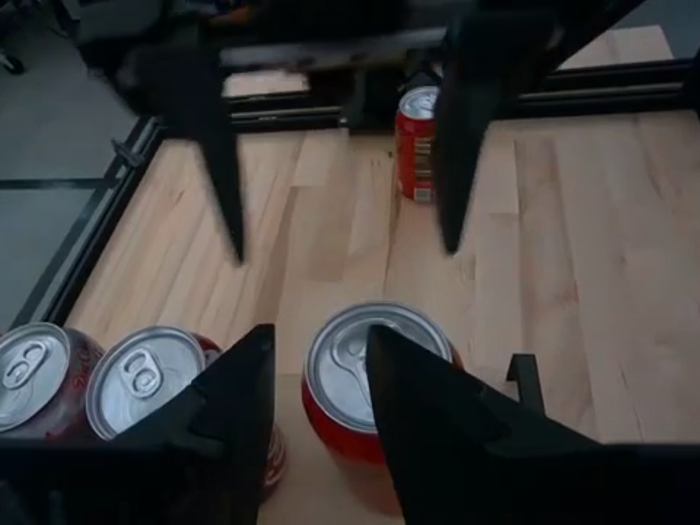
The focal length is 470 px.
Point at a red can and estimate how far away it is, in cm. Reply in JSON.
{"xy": [416, 104], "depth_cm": 48.7}
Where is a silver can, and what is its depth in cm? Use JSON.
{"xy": [31, 376], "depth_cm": 20.9}
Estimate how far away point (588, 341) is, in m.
0.42
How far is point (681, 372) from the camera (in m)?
0.39
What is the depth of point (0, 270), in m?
2.02
